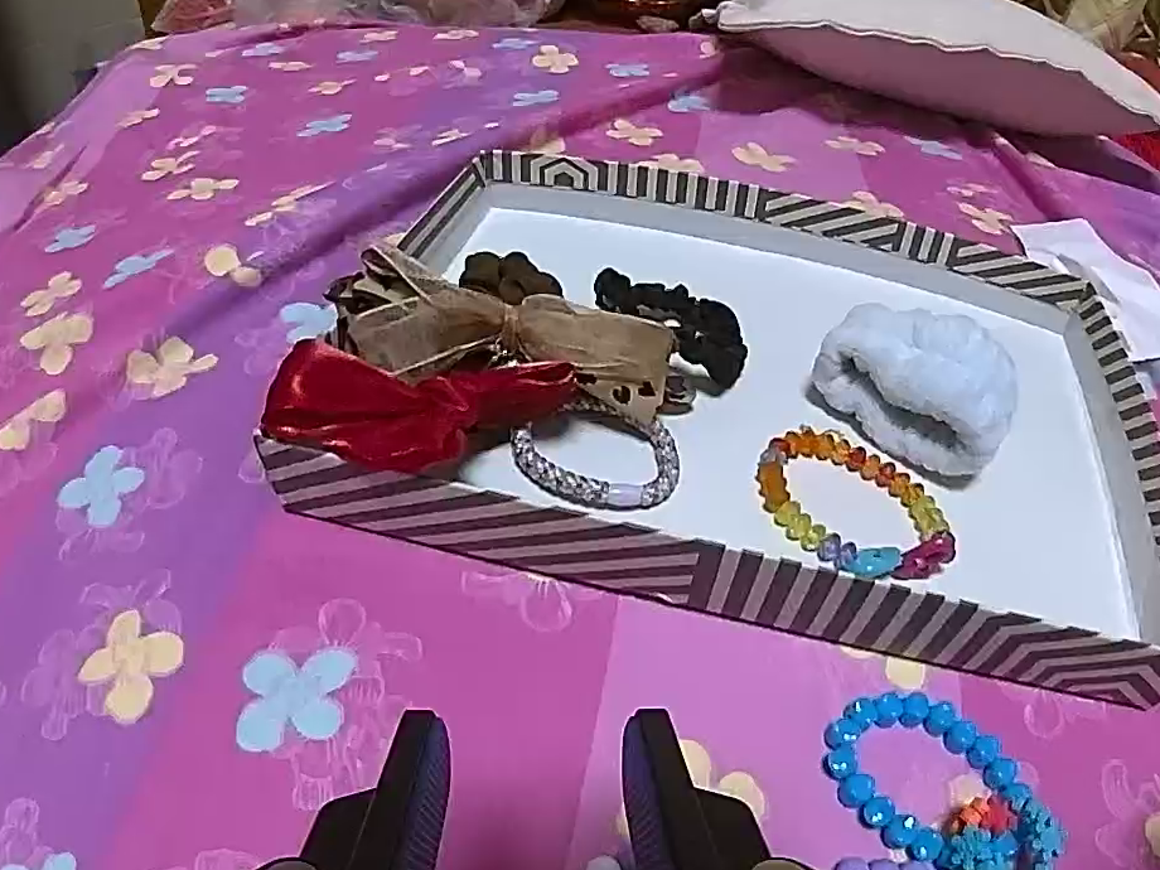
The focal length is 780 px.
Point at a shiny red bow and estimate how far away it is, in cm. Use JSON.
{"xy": [332, 401], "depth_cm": 23.7}
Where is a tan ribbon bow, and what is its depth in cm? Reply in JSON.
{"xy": [409, 322], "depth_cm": 26.3}
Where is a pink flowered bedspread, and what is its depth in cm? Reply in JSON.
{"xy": [93, 680], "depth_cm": 22.4}
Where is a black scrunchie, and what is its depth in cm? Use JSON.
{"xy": [702, 327], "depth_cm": 31.0}
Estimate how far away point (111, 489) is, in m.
0.275
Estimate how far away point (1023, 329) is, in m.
0.337
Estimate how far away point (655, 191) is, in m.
0.362
